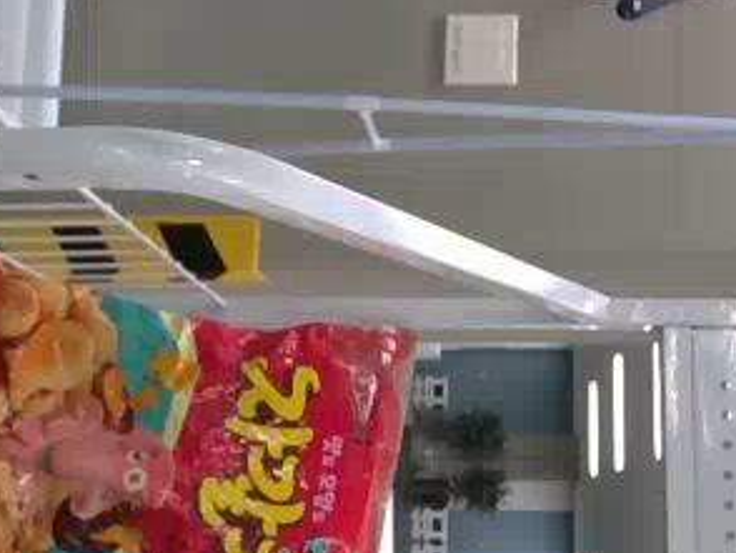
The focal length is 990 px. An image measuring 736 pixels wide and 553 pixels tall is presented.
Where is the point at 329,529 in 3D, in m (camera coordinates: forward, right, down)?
(0.483, -0.019, 0.127)

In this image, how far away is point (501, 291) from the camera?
46.0cm

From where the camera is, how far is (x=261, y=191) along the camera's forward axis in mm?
332

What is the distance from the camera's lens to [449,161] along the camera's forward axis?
64.28 inches

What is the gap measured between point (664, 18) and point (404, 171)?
1.626 feet

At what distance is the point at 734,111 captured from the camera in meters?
1.598

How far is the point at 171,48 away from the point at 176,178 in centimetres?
150.4

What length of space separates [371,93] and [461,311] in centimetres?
118.8

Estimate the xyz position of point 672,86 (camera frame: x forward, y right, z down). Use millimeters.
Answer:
(1623, 493, -306)

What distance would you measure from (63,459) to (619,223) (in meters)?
1.266

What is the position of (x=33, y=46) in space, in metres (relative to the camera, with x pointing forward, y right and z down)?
(1.590, -0.524, -0.358)

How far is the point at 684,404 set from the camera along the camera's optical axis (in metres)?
0.520

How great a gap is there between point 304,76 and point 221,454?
51.58 inches

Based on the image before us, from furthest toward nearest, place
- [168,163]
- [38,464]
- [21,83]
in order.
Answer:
[21,83] → [38,464] → [168,163]

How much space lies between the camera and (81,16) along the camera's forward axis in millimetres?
1793

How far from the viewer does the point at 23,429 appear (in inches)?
17.60

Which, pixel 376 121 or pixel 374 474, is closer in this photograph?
pixel 374 474

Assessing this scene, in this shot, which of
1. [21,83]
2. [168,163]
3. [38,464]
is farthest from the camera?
[21,83]

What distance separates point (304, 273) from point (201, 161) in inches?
51.88

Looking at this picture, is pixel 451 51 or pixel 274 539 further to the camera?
pixel 451 51

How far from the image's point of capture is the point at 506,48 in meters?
1.664

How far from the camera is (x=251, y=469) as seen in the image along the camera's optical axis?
1.530ft

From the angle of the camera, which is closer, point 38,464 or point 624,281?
point 38,464
